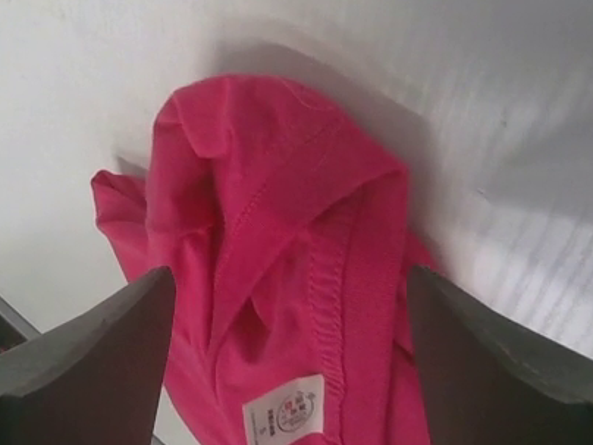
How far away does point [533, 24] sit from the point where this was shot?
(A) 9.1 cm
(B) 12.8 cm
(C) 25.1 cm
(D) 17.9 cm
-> B
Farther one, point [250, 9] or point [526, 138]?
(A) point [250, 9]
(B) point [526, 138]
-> A
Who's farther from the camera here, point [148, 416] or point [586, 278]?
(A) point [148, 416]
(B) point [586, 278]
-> B
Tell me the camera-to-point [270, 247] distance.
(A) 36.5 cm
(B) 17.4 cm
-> B
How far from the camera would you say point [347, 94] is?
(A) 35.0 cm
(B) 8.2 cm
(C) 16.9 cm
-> C
